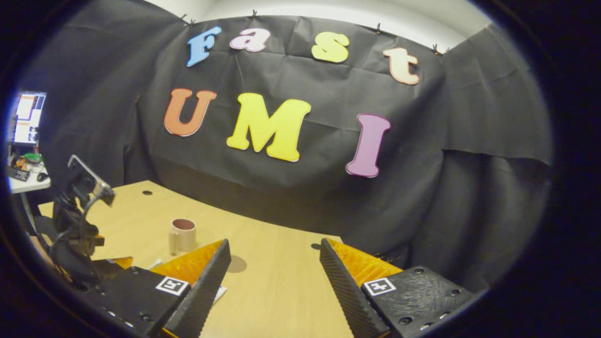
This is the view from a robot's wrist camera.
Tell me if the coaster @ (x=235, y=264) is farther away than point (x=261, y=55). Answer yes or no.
No

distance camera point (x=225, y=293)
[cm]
~32.5 cm

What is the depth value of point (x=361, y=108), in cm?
~78.9 cm

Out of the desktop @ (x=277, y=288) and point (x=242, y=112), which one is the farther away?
Point (x=242, y=112)

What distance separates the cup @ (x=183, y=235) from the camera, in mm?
~407 mm

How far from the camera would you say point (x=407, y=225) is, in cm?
~79.6 cm

